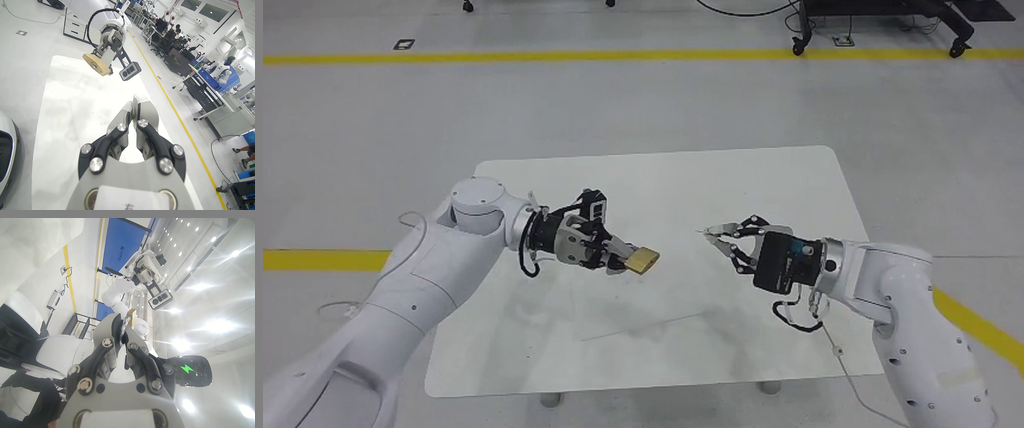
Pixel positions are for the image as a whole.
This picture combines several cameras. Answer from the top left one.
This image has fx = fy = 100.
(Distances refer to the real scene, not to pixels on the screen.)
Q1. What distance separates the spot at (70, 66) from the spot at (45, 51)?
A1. Approximately 1.53 meters.

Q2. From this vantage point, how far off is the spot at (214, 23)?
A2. Close to 4.58 meters.

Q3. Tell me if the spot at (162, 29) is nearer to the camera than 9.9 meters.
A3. yep

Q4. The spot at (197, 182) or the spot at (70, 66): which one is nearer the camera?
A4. The spot at (70, 66) is nearer.

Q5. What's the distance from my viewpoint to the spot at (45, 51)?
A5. I'd say 1.46 meters.

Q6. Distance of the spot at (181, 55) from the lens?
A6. The camera is 4.24 meters from the spot at (181, 55).

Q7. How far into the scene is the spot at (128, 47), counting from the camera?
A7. The camera is 3.34 meters from the spot at (128, 47).

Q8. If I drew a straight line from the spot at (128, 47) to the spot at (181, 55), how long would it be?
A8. About 2.62 meters.

